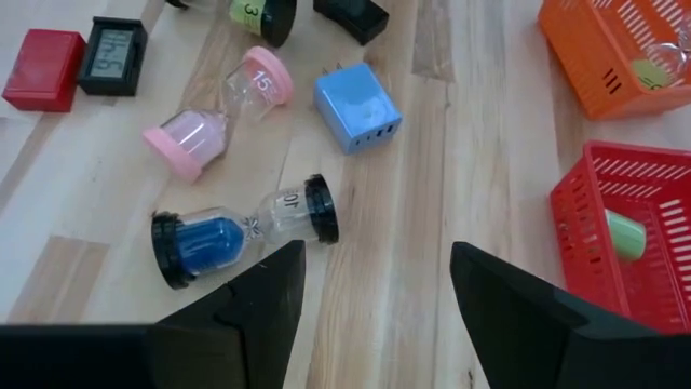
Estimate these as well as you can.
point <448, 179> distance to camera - 27 cm.
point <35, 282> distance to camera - 21 cm.
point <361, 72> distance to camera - 27 cm.
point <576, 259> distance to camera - 24 cm.
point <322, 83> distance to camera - 26 cm.
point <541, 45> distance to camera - 34 cm.
